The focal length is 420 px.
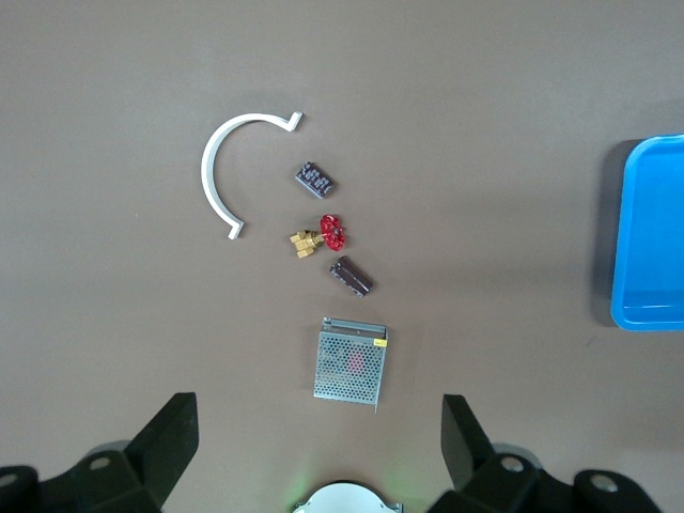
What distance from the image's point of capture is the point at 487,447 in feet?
0.381

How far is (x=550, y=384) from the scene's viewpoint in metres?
0.639

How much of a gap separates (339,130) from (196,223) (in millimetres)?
251

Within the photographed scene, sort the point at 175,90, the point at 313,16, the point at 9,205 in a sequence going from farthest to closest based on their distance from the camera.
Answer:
the point at 9,205
the point at 175,90
the point at 313,16

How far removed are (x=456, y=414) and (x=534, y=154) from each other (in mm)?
514

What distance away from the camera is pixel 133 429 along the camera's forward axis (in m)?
0.715

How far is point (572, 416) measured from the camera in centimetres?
65.1

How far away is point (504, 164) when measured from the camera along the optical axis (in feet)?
1.846

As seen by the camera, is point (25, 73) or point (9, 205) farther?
point (9, 205)

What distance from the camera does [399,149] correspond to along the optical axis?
1.861 feet

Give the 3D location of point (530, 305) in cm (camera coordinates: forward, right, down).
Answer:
(61.0, 27.4, 6.5)

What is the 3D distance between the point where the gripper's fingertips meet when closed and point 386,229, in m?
0.452

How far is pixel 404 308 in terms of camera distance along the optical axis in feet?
2.051

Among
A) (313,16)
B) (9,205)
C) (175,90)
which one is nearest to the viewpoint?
(313,16)

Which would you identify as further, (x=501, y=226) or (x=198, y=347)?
(x=198, y=347)

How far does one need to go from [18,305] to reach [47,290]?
0.199 feet

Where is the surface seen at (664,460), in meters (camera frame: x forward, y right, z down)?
(0.658, 0.509, 0.318)

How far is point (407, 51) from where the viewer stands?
1.757ft

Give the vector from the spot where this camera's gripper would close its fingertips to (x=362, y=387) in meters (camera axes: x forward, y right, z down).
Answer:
(0.463, 0.037, 0.129)

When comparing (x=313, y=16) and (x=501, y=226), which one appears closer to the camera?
(x=313, y=16)

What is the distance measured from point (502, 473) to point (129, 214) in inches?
25.34

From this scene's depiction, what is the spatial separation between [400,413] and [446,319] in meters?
0.177

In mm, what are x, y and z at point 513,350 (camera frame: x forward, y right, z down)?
(630, 256, 136)

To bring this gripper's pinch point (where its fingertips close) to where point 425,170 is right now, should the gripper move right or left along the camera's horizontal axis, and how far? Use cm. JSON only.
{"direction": "right", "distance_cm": 12.2}

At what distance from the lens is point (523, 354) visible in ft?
2.068

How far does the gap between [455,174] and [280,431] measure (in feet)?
1.637

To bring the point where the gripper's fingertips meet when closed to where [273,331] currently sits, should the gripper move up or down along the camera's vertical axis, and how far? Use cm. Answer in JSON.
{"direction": "down", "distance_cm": 4.9}
